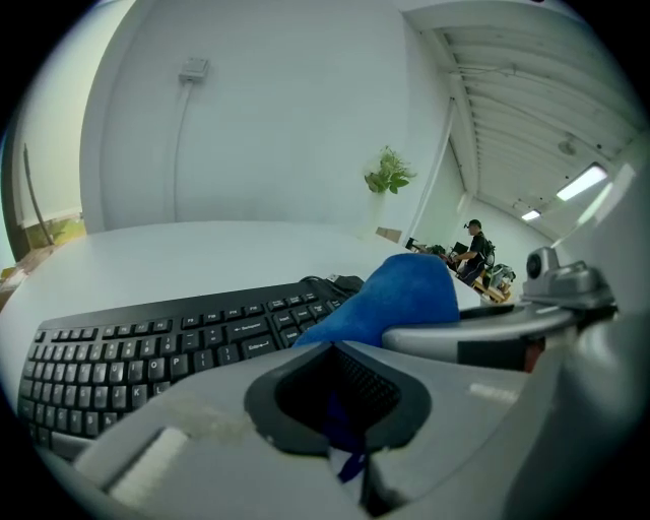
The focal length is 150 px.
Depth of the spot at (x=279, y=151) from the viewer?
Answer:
0.500 metres
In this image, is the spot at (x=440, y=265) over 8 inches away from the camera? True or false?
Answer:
false
